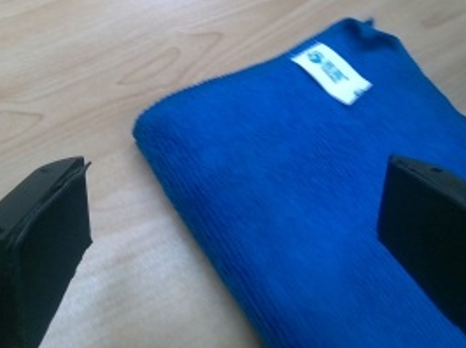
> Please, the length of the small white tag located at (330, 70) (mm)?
My estimate is 34 mm.
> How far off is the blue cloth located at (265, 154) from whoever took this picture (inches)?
6.5 in from the camera.
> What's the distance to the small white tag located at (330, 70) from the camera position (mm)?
I'd say 186 mm.
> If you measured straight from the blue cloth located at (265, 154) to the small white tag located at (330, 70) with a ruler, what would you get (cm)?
Roughly 5.8 cm in a straight line.
